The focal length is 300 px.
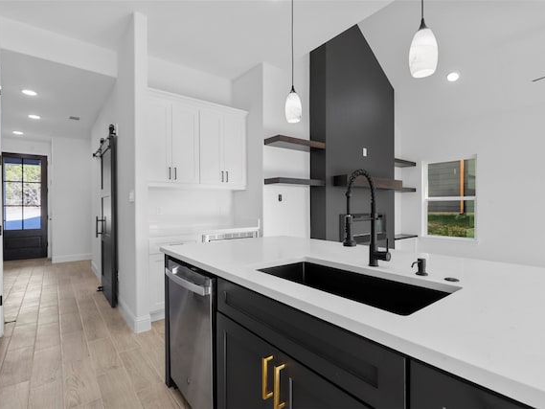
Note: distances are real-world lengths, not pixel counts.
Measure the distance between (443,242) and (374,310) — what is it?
17.6ft

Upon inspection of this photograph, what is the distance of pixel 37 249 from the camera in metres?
6.28

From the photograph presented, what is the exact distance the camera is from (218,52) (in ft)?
11.3

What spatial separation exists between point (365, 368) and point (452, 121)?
5539 mm

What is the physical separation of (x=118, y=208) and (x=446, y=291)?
10.8ft

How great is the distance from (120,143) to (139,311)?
70.0 inches

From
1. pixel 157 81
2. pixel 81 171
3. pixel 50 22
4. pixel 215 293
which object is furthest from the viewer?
pixel 81 171

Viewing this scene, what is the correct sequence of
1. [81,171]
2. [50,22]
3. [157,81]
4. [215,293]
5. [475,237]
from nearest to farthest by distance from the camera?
1. [215,293]
2. [50,22]
3. [157,81]
4. [475,237]
5. [81,171]

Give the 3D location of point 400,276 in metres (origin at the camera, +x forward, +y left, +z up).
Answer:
(1.19, -0.50, -0.28)

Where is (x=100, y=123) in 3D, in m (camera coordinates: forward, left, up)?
(4.71, 2.79, 1.32)

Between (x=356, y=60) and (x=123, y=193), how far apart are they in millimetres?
3924

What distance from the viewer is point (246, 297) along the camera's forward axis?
3.77 ft

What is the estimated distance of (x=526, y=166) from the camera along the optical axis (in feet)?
14.3

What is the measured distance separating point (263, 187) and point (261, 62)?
157 cm

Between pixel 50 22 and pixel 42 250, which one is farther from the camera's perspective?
pixel 42 250

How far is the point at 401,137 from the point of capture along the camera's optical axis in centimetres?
596

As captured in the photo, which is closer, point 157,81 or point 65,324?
point 65,324

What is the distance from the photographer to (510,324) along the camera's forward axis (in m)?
0.72

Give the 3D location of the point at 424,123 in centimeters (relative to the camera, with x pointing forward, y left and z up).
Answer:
(552, -278, 149)

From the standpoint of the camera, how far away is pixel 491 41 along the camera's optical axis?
394 centimetres

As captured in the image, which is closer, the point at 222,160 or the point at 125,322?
the point at 125,322

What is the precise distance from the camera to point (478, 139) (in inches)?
191

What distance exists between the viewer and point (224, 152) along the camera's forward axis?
3.68 meters
